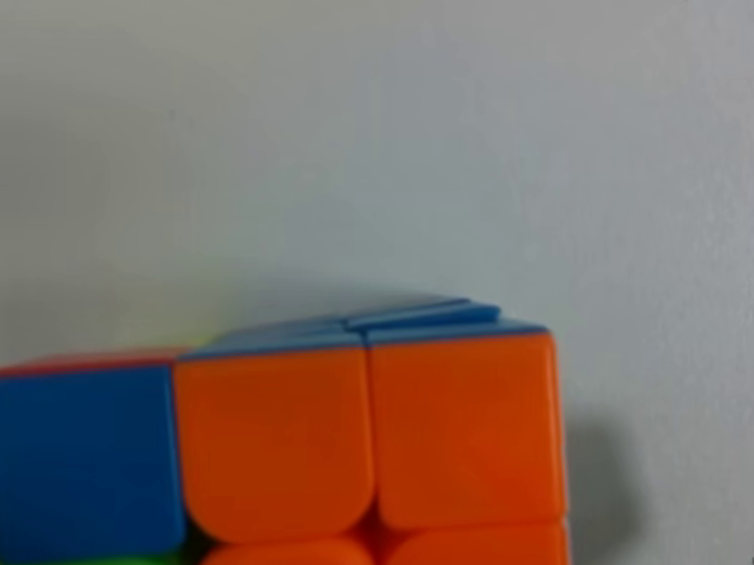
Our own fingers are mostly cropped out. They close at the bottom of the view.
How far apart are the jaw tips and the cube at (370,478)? 3.4 cm
